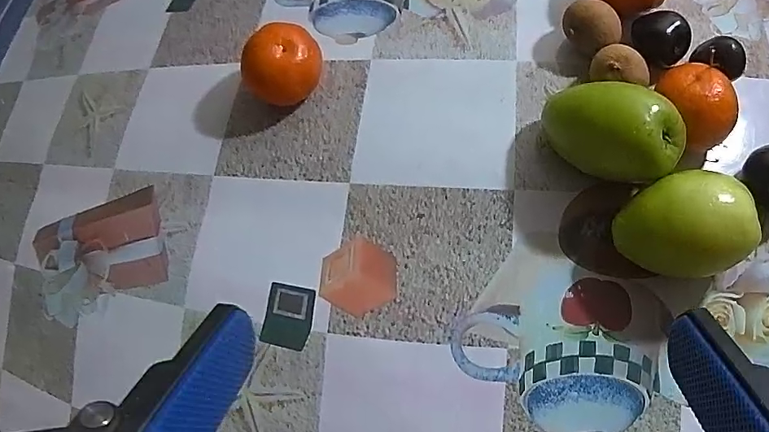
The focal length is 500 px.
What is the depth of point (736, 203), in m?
0.153
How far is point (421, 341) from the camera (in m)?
0.174
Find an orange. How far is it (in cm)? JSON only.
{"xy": [278, 57], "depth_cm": 19.8}
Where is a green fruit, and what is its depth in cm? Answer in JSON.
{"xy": [618, 130], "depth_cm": 16.6}
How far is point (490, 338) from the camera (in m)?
0.173
